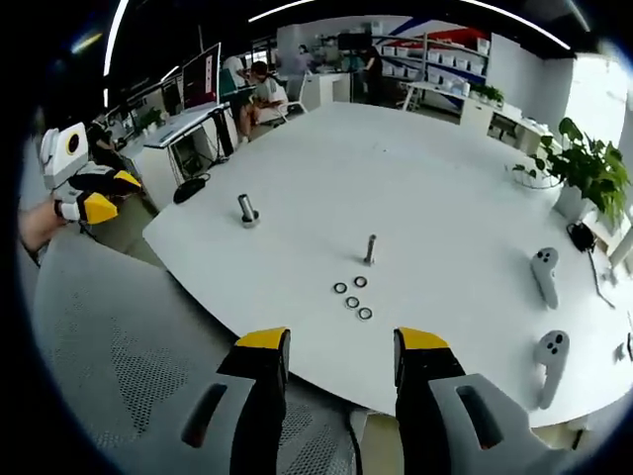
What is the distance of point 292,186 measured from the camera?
0.461 meters

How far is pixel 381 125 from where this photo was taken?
0.743 meters

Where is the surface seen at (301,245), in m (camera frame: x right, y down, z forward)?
(-0.053, 0.012, 0.343)

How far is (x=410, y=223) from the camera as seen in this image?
0.367 meters

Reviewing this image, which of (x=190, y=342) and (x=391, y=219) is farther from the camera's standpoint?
(x=391, y=219)

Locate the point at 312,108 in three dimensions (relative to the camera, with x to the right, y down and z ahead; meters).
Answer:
(-0.391, -2.393, 3.308)

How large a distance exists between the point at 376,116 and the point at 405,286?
0.849 metres

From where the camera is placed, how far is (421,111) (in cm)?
365.0

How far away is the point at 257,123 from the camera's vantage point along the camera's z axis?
7.360ft

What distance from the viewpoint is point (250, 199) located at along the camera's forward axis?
43.8cm

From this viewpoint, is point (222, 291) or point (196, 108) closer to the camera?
point (222, 291)

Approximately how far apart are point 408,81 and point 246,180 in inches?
221.66

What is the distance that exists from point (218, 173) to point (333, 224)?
0.424 meters

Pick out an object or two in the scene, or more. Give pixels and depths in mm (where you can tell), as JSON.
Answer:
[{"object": "white table", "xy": [396, 167], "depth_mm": 503}, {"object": "potted plant", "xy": [584, 167]}, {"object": "threaded stud", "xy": [370, 249], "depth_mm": 289}]

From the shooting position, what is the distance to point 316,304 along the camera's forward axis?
0.899ft

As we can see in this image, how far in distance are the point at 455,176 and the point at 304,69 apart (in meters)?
5.942

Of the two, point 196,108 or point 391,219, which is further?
point 196,108

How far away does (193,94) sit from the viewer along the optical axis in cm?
54.7
